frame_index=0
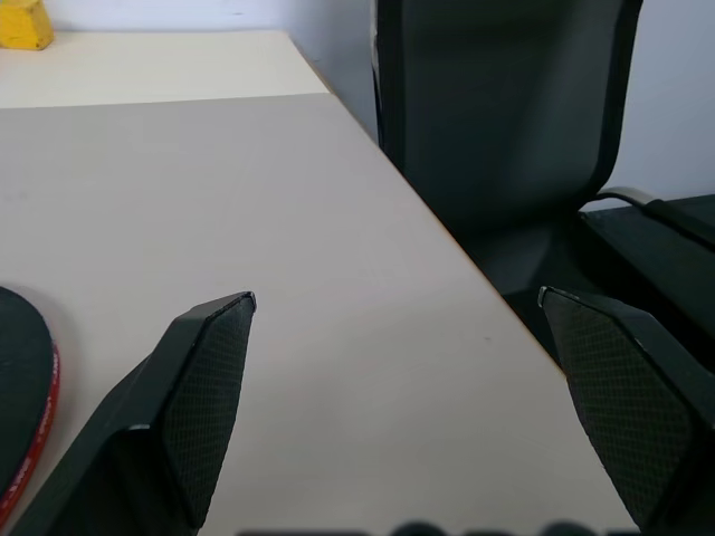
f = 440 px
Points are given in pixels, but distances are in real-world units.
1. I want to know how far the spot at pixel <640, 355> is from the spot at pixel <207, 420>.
Roughly 7.2 cm.
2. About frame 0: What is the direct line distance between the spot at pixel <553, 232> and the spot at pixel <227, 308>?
approx 86.1 cm
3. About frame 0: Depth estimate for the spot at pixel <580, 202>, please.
It's about 83.4 cm away.
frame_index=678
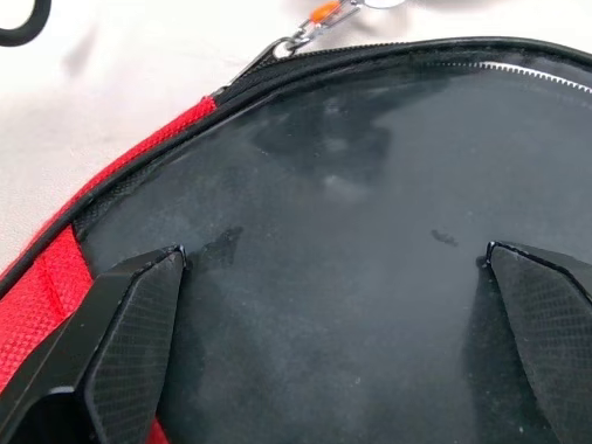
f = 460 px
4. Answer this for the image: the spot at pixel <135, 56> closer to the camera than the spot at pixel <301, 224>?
No.
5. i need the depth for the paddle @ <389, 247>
Close to 10.6 cm.
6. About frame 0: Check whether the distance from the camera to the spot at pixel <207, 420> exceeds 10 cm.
No.
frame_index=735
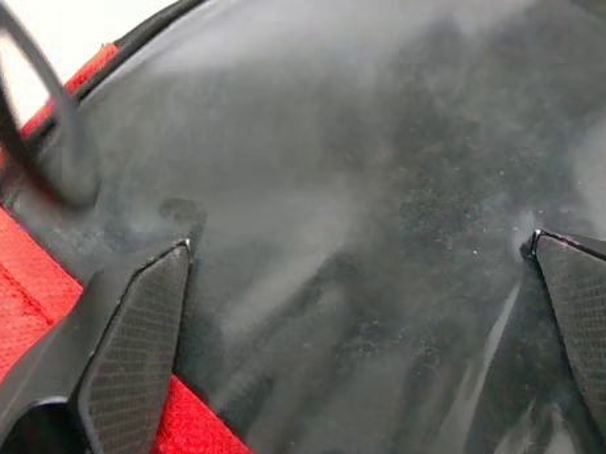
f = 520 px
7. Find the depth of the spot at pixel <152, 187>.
Approximately 11.4 cm.
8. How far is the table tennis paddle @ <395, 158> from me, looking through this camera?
Looks like 11.7 cm.
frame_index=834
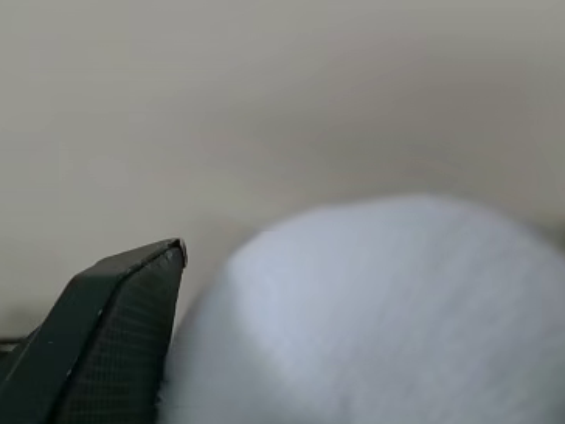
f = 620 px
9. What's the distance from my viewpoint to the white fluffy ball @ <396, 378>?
Its depth is about 6.8 cm.
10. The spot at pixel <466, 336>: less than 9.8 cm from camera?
Yes.
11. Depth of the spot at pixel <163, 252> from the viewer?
Looks like 9.2 cm.
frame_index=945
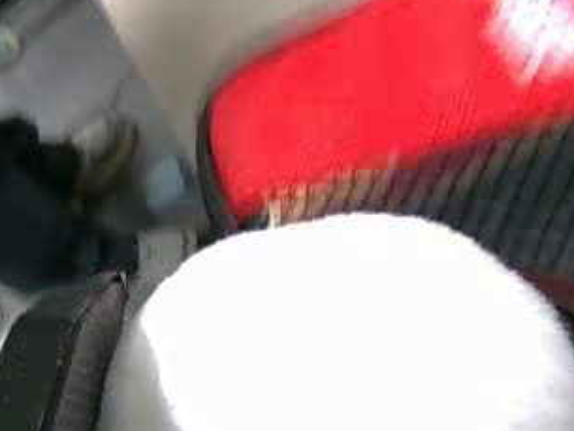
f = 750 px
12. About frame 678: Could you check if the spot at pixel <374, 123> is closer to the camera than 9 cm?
No.
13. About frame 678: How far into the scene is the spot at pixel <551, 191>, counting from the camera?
That's 11.4 cm.
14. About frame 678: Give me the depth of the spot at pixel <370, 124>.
It's about 11.8 cm away.
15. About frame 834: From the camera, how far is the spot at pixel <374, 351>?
That's 7.0 cm.
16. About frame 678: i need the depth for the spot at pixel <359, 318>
The depth is 9.9 cm.
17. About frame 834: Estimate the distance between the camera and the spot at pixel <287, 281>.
Around 8.0 cm.
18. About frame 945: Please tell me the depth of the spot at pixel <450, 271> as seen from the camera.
It's about 8.1 cm away.
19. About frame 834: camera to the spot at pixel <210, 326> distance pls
About 8.5 cm from the camera.
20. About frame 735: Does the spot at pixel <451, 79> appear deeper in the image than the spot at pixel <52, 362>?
Yes.
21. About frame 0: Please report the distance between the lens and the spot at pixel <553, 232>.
Its depth is about 84.1 cm.
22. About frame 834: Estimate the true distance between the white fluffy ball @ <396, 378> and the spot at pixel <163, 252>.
approx 4.1 cm
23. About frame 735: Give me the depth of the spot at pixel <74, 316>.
That's 7.0 cm.
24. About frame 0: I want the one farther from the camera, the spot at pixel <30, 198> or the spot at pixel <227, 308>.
The spot at pixel <30, 198> lies farther out.
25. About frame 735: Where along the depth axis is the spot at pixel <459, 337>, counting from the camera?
That's 9.9 cm.
